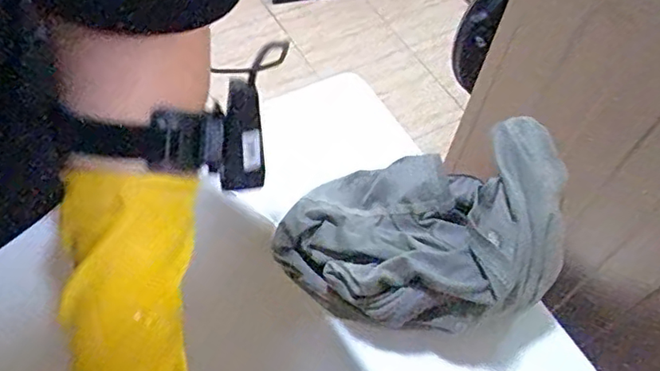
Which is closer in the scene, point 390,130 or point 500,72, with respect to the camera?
point 390,130

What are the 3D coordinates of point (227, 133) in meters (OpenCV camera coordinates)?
(-0.064, -0.032, 0.359)

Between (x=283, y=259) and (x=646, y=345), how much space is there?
722mm

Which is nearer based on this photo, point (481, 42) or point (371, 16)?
point (481, 42)

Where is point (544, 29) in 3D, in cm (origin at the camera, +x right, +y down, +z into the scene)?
(35.8, -26.0, 96.5)

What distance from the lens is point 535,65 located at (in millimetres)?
1040

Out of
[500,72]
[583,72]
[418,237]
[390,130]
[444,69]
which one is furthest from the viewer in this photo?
[444,69]

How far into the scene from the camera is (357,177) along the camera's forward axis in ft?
1.405

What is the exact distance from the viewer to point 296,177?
0.559 metres

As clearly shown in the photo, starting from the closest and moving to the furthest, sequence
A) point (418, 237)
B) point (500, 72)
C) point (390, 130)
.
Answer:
point (418, 237) < point (390, 130) < point (500, 72)

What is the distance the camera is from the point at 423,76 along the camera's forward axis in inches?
67.17

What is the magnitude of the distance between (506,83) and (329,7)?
0.887 m

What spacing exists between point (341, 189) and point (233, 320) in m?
0.146

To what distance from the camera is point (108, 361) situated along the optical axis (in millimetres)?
362

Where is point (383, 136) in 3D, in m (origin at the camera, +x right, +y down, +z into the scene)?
(0.048, -0.044, 0.519)

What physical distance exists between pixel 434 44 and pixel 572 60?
2.624 ft

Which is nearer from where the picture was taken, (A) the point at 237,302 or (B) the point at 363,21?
(A) the point at 237,302

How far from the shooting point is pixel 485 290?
0.353 meters

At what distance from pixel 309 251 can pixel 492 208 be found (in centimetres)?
12.8

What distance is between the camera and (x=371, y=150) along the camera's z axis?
20.82 inches

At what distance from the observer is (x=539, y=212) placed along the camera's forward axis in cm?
38.2

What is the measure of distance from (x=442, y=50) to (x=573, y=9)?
82.1 centimetres

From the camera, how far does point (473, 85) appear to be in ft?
4.010
